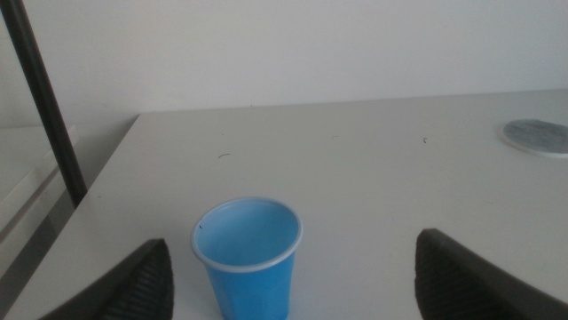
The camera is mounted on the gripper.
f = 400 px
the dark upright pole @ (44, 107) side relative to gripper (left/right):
left
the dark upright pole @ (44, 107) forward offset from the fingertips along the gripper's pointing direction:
11.6 in
